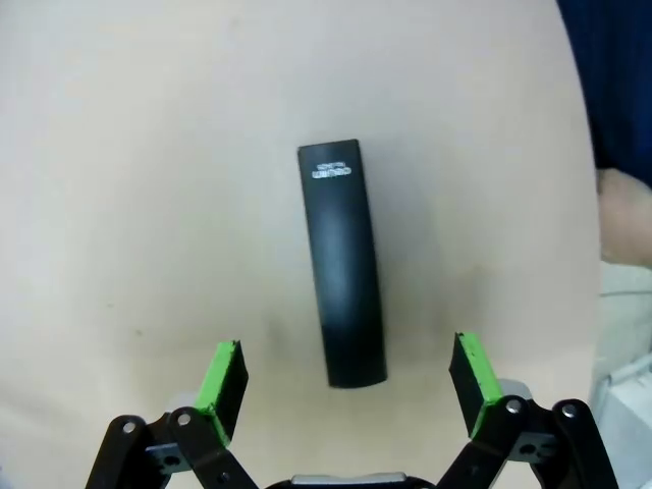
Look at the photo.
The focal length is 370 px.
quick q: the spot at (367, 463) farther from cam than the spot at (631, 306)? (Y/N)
N
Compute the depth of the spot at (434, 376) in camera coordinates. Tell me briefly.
Depth: 21.7 cm.
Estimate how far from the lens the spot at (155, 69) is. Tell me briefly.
About 18.7 cm from the camera.
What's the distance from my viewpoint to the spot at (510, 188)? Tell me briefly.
Roughly 19.8 cm.
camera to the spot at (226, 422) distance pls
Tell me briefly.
About 11.0 cm.
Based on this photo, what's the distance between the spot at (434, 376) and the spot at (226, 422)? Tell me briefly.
My estimate is 14.9 cm.
